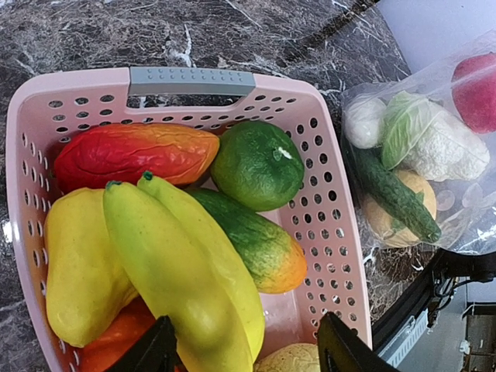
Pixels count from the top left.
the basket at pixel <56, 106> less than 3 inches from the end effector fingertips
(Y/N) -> N
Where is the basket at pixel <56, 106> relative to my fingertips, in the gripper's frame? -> left 4.0 inches, up 3.1 inches, forward 2.3 inches
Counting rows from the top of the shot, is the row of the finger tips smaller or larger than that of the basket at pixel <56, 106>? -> larger
